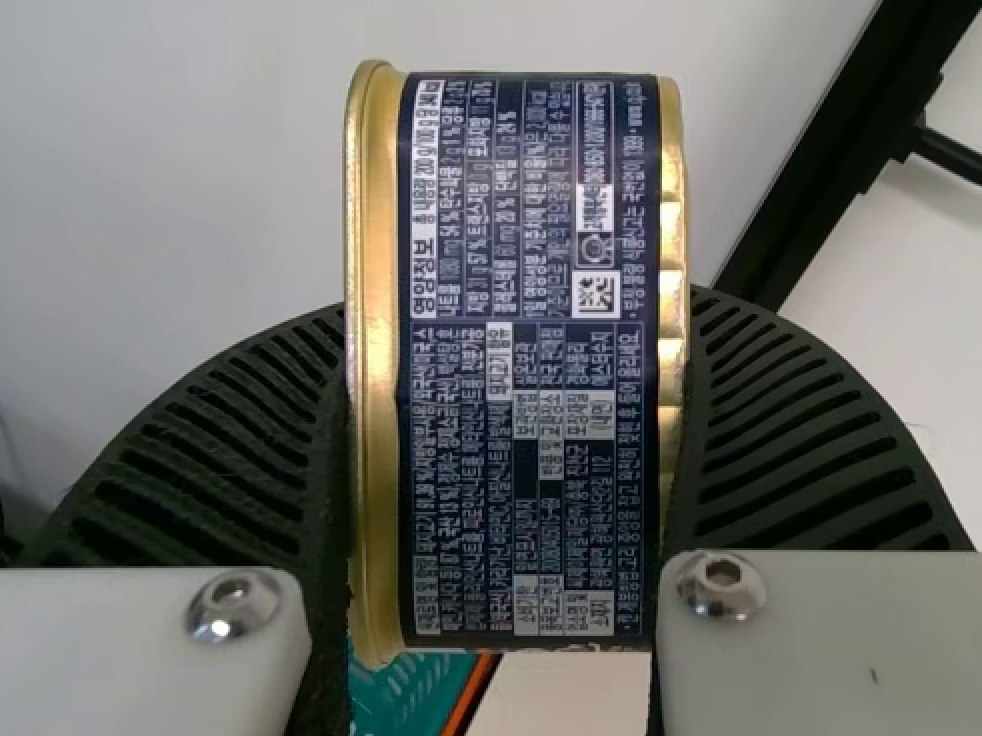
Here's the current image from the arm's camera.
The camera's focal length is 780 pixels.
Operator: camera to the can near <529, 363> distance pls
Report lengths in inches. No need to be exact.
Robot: Approximately 4 inches.
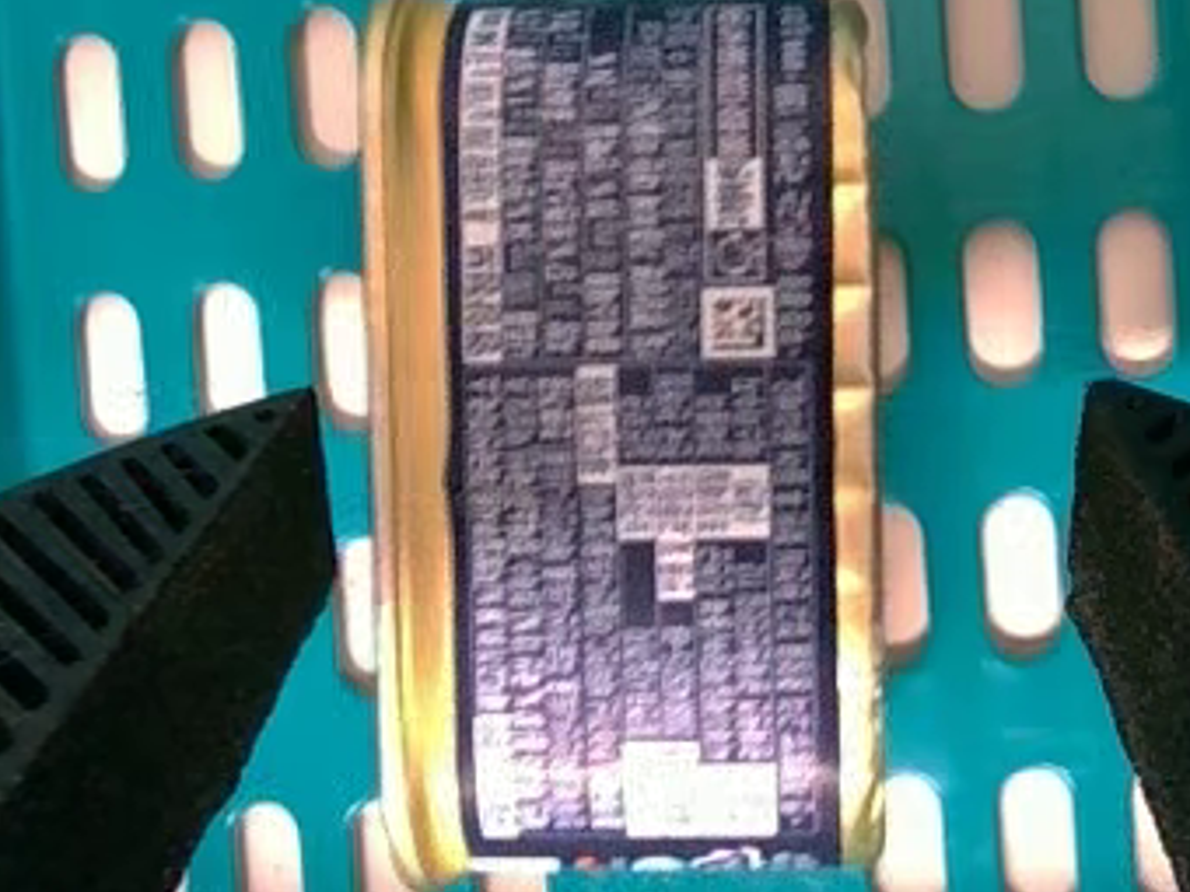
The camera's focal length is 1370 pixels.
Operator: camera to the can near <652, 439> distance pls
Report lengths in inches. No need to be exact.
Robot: Approximately 5 inches.
